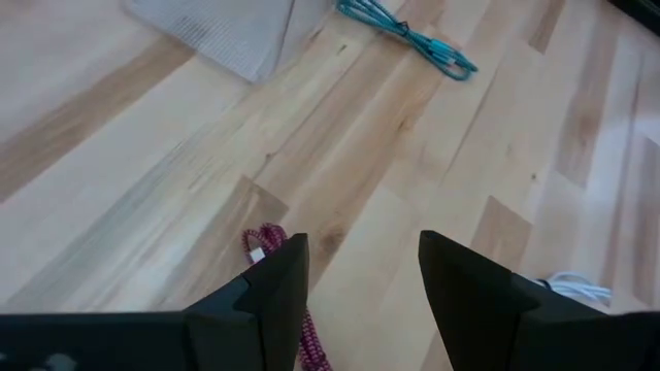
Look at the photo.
- Which would the camera see as farther away: point (336, 142) or point (507, 17)?
- point (507, 17)
- Which would the camera see as farther away: point (179, 122) or point (354, 96)?
- point (354, 96)
- Which would the camera see as farther away: point (594, 27) or point (4, 218)?
- point (594, 27)
- Give me the depth of point (582, 115).
- roughly 37.4 centimeters
- Please estimate how far point (582, 115) lies from point (354, 96).
- roughly 27.7 centimeters
- From point (594, 27), how far is point (179, 122)?
- roughly 55.3 centimeters
